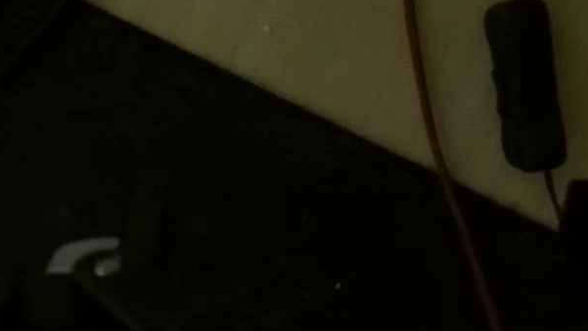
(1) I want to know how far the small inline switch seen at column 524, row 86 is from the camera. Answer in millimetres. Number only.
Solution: 248
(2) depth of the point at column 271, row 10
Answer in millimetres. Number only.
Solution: 263
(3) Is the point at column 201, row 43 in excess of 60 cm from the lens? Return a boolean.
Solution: False
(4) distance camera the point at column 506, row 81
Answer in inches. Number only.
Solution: 9.9
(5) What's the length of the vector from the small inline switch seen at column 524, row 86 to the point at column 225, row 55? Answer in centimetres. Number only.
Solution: 10.7
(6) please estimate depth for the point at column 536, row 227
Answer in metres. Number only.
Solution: 0.282
